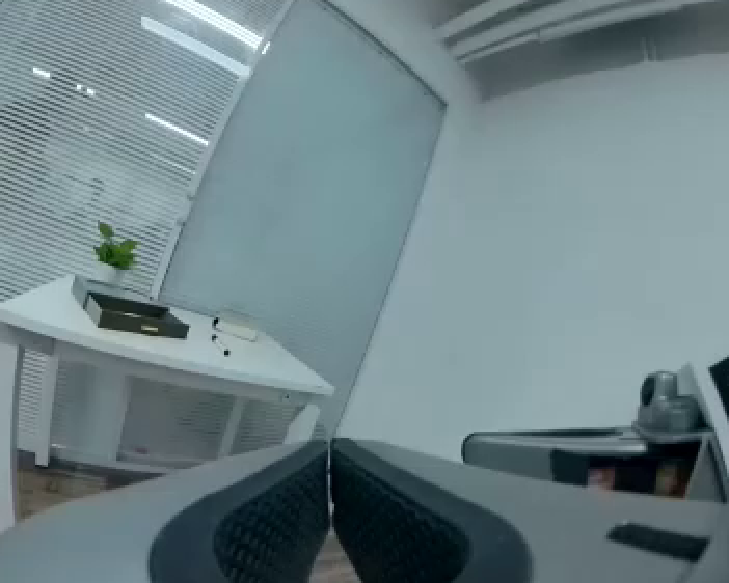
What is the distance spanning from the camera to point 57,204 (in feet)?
2.560

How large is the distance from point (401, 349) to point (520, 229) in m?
0.910

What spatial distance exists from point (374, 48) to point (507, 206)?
1.141 m

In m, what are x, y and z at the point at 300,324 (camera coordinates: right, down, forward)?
(-0.305, 0.158, 1.457)

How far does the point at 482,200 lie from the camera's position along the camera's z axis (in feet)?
5.828

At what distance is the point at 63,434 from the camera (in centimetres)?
81.9

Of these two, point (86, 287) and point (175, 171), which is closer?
point (86, 287)

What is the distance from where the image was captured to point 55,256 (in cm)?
80.0

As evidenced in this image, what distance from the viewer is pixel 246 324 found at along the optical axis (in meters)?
1.069

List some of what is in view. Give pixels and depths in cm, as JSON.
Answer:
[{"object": "desk", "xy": [156, 355], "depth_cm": 55.4}]

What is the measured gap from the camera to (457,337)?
5.176 ft

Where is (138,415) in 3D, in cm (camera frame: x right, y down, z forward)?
(-89.1, 50.1, 100.6)

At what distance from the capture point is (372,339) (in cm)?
172.8

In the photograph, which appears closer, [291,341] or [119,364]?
[119,364]

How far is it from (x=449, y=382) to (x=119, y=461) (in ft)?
5.073

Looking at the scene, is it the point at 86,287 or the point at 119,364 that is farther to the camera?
the point at 86,287

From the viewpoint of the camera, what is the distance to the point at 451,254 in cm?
178.2

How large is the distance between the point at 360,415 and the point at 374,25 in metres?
2.210
